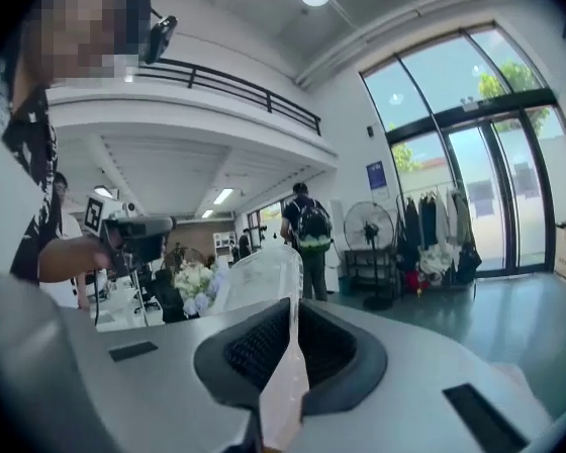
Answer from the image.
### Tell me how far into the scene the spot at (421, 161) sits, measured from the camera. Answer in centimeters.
The spot at (421, 161) sits about 188.4 cm away.

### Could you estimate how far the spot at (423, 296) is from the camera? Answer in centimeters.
About 154.6 cm from the camera.

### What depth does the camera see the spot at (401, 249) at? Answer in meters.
Depth: 1.955 m.

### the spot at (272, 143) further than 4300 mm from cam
No.

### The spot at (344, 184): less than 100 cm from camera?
No.

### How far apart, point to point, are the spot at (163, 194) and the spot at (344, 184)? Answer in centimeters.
They're about 466.8 cm apart.

